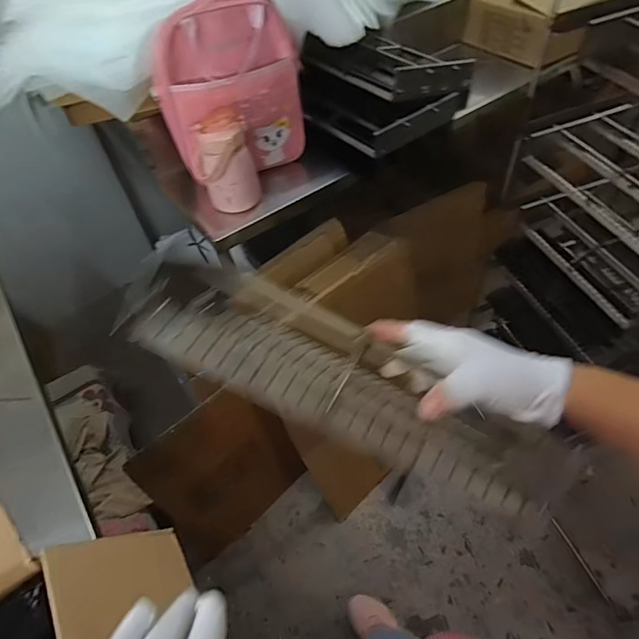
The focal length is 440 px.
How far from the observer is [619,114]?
82.4cm

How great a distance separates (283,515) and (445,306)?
0.848 meters

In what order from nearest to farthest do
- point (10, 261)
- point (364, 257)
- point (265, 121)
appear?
point (265, 121), point (364, 257), point (10, 261)

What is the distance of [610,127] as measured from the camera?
32.20 inches

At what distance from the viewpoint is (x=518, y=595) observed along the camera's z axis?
1.133 meters

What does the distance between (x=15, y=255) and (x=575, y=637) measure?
6.463ft

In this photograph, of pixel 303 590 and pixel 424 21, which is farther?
pixel 424 21

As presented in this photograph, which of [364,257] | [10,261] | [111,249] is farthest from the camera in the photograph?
[111,249]

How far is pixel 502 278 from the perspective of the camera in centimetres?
106.9

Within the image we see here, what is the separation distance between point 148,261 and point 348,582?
4.313 ft

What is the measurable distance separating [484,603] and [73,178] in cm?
183.2

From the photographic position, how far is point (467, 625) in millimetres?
1109

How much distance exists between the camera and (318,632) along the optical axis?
1.114m

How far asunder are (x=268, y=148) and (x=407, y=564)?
3.647 feet

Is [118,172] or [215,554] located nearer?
[215,554]

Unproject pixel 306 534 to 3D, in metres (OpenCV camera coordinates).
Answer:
(-0.036, 0.590, 1.220)

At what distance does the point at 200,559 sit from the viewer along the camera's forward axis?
3.904ft

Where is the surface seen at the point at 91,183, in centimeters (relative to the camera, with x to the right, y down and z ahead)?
(-82.7, -49.3, 161.1)

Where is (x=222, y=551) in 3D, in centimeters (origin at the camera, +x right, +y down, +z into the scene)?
(-26.4, 63.3, 121.4)

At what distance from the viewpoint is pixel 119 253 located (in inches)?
67.34

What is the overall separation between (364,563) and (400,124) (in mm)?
1088

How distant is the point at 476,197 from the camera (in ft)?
4.523
